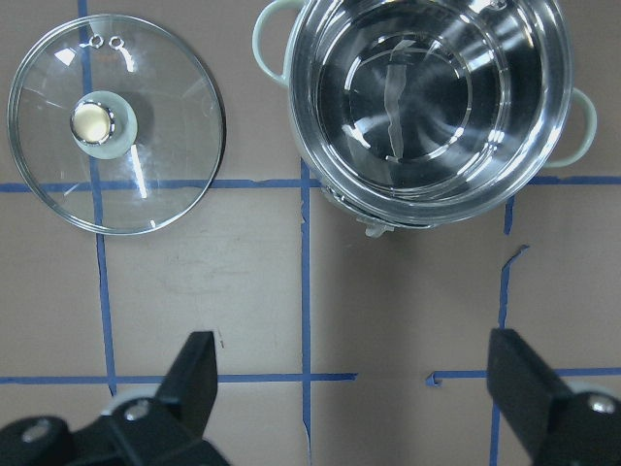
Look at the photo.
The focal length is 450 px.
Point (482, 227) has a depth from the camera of 53.4 cm.
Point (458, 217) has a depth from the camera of 38.6 cm.
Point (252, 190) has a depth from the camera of 52.3 cm.
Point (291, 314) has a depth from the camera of 54.7 cm.
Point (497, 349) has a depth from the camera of 13.7 cm.
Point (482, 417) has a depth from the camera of 57.3 cm.
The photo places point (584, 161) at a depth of 52.4 cm.
